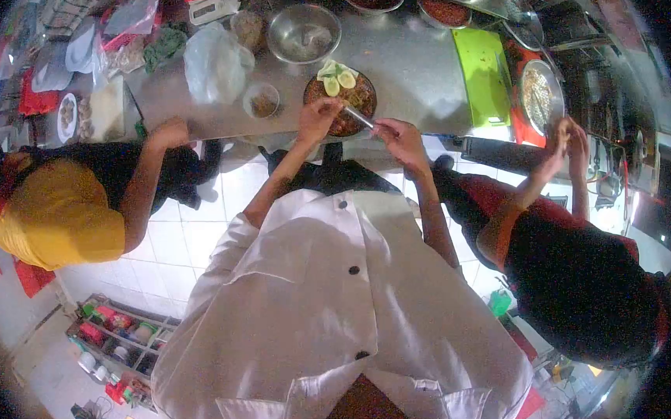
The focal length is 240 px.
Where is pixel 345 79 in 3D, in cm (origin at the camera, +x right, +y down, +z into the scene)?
(2.7, -32.1, 53.4)

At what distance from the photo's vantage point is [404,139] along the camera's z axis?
1.421 ft

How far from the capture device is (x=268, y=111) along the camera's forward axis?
561 mm

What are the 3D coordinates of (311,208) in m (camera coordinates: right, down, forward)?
(-0.036, -0.002, 0.362)

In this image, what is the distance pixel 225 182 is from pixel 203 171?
16.5 cm

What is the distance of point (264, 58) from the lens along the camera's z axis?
0.499 m

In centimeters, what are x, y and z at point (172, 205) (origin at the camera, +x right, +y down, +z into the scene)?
(-118.8, -2.2, 147.3)

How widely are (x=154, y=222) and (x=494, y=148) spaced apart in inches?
87.31

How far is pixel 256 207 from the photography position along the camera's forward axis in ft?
1.401

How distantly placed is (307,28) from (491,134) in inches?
24.74

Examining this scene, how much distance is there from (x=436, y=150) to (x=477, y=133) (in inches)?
32.88

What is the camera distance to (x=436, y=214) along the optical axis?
41.2cm

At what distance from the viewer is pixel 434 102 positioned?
1.935 ft

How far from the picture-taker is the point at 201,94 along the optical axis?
499 millimetres

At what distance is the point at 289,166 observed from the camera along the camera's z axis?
0.444 meters

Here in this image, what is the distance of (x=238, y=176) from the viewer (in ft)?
4.718
